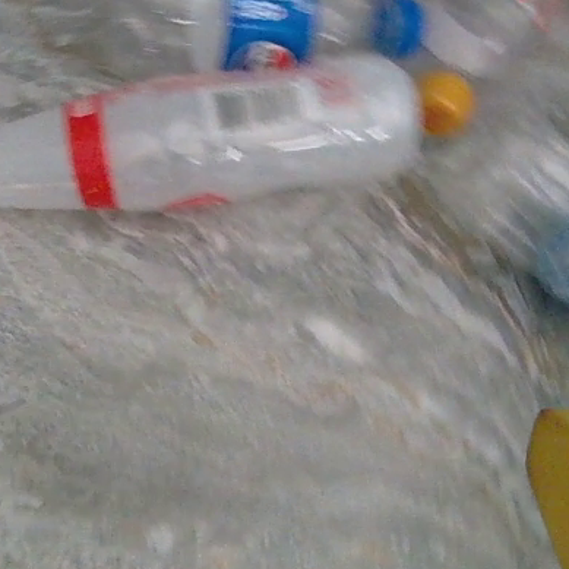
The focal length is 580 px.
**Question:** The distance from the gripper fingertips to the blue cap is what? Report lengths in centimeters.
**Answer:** ~24.9 cm

